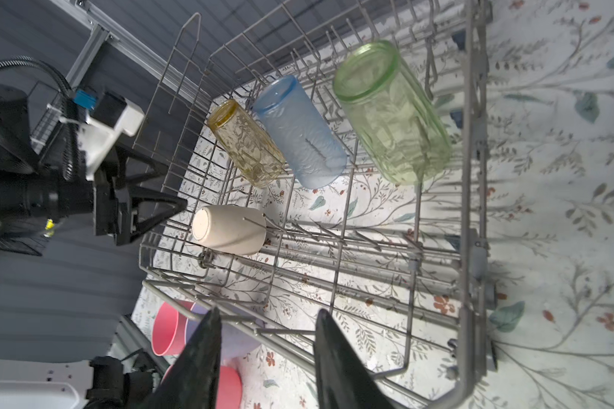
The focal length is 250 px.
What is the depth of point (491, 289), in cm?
22.9
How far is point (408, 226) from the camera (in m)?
0.319
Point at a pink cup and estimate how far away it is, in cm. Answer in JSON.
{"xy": [161, 344], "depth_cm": 42.9}
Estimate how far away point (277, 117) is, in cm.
30.5
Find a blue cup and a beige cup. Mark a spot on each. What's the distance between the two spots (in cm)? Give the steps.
Blue cup: pixel (297, 128), depth ≈ 31.4 cm
Beige cup: pixel (224, 232), depth ≈ 37.3 cm
Difference across the image ≈ 16.7 cm
Depth difference = 37.3 − 31.4 = 5.9 cm
Distance = √(difference across the image² + depth difference²) = √(16.7² + 5.9²) = 17.7 cm
